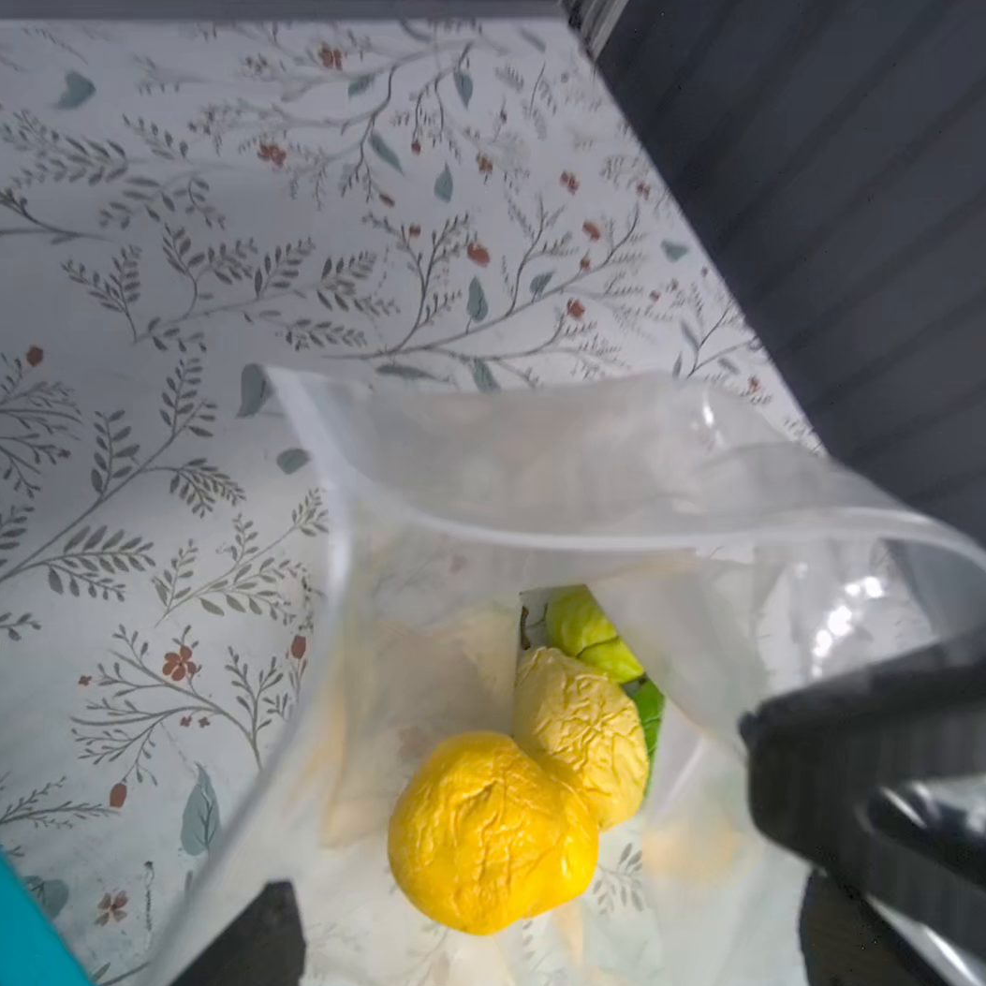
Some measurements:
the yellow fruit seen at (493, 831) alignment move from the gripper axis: 0.016 m left, then 0.065 m down.
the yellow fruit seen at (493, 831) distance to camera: 0.188 m.
